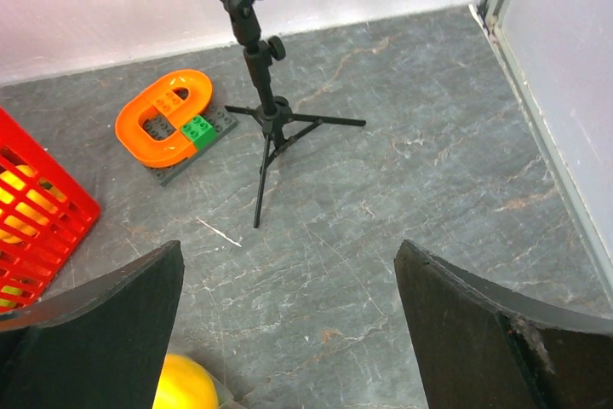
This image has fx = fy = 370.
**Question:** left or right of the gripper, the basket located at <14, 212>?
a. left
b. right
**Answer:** a. left

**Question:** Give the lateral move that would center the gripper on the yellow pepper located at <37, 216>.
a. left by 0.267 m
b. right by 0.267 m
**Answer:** a. left by 0.267 m

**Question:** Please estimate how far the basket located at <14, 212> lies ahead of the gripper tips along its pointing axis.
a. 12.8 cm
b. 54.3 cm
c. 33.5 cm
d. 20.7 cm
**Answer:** a. 12.8 cm

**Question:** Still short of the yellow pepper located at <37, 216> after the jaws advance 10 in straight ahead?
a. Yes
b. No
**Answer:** b. No

